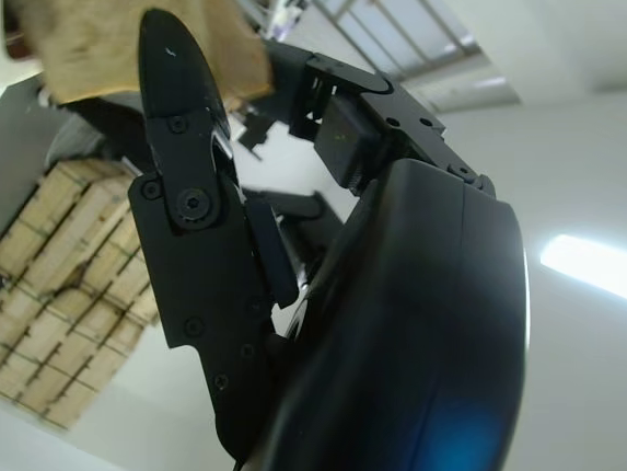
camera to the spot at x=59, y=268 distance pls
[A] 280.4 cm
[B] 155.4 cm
A
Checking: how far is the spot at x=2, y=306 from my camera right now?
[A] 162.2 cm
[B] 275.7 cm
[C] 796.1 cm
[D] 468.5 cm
B
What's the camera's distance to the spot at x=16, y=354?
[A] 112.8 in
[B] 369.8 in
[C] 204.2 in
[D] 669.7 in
A
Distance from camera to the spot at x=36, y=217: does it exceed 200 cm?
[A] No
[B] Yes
B
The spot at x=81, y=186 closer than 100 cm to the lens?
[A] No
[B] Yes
A
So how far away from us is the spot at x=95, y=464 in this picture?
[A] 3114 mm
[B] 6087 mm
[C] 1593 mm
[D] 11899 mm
A
